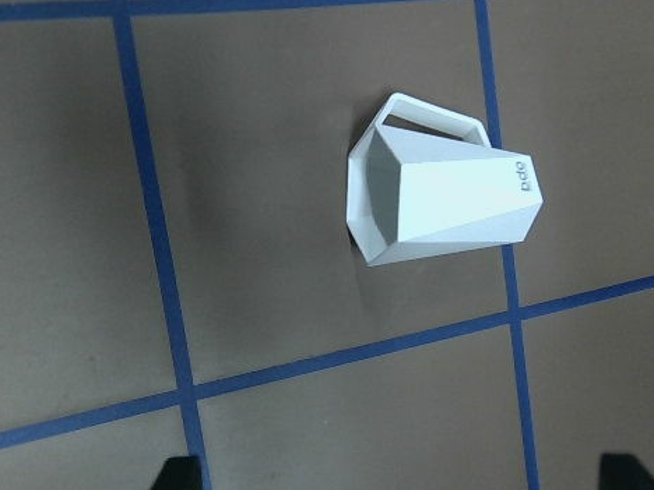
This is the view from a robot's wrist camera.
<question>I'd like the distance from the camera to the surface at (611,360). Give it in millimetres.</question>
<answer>around 513 mm</answer>
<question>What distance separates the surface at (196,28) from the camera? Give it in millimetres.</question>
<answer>around 394 mm</answer>
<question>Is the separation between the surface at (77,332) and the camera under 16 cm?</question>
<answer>no</answer>
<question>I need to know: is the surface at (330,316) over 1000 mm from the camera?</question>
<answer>no</answer>
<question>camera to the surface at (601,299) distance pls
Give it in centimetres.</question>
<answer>around 50.5 cm</answer>
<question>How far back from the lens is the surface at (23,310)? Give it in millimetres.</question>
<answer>around 383 mm</answer>
